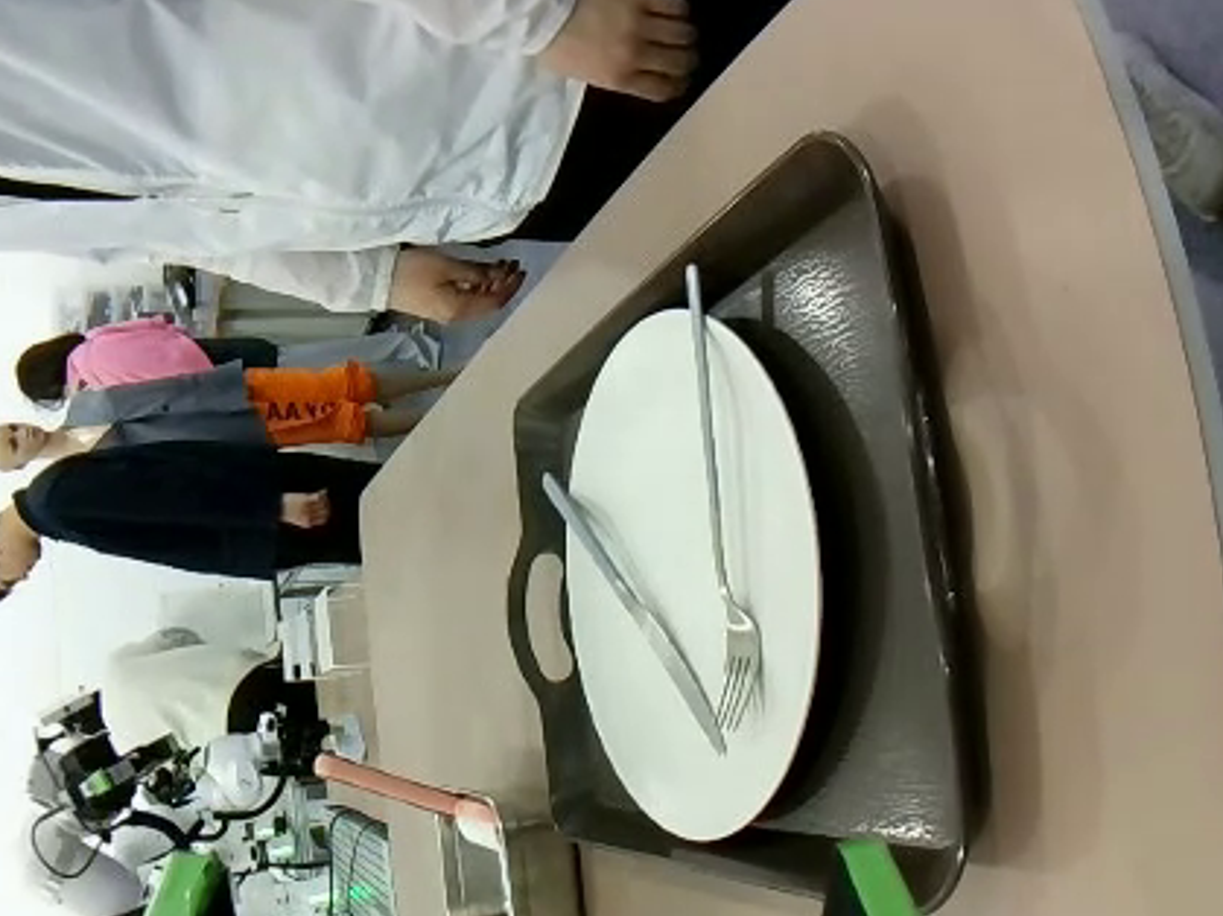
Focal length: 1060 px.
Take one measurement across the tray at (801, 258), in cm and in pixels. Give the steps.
Real span: about 29.8 cm
Opposite edges: (695, 237), (767, 883)
Span in the image = sqrt((767 - 695)^2 + (883 - 237)^2) = 650 px
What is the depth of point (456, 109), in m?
0.718
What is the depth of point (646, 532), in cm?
55.5
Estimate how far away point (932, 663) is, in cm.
37.0
